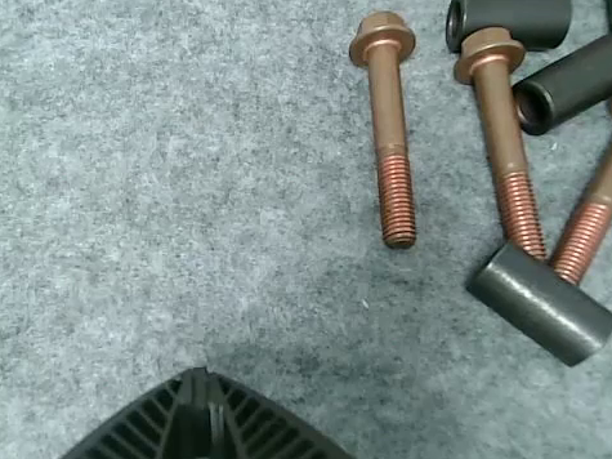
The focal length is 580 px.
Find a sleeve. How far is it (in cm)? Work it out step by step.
Location: (543, 302)
Edge pixels: (521, 331), (560, 278)
Size in the image = sqrt((560 - 521)^2 + (331 - 278)^2) = 66 px
Actual size: about 1.7 cm
Depth = focal length * actual size / size in the image = 580 * 1.7 / 66 = 14.9 cm
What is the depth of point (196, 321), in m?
0.168
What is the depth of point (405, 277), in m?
0.171
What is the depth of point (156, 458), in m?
0.100
